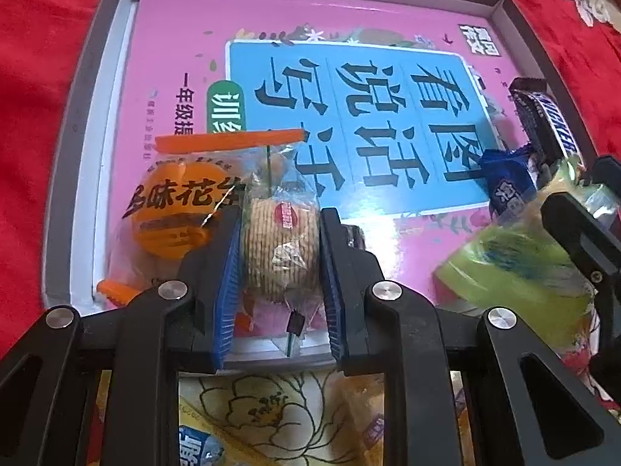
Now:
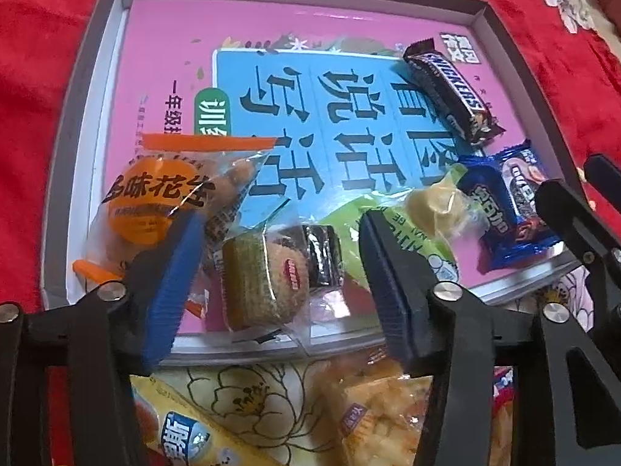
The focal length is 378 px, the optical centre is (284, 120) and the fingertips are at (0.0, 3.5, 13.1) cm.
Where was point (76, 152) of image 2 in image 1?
[81, 148]
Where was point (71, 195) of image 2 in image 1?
[76, 193]
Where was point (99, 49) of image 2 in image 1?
[106, 42]
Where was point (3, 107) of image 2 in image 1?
[12, 106]
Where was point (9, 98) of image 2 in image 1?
[17, 97]
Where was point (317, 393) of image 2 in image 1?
[337, 402]
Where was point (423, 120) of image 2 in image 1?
[445, 113]
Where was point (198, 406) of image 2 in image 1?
[210, 418]
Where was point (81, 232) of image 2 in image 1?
[88, 235]
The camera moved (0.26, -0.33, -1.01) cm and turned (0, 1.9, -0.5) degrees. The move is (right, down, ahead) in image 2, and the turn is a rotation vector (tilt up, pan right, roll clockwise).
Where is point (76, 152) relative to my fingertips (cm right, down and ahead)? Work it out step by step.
In image 1: (81, 148)
Lens distortion: too large to triangulate
Depth by eye: about 16.1 cm
Right of the camera: about -10.0 cm
Down from the camera: about 1.5 cm
From the fingertips = (right, down, depth) - fingertips = (-10.0, 1.5, 16.1) - (0.0, 3.5, 13.1) = (-10.0, -2.0, 3.0) cm
If I closed now, would that point be between the fingertips? no
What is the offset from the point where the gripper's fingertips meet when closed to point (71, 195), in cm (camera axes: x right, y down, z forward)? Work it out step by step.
In image 1: (76, 193)
Lens distortion: too large to triangulate
Depth by eye: about 15.0 cm
Right of the camera: about -9.6 cm
Down from the camera: about 3.4 cm
From the fingertips = (right, down, depth) - fingertips = (-9.6, 3.4, 15.0) - (0.0, 3.5, 13.1) = (-9.6, -0.1, 1.9) cm
If I closed now, would that point be between the fingertips? no
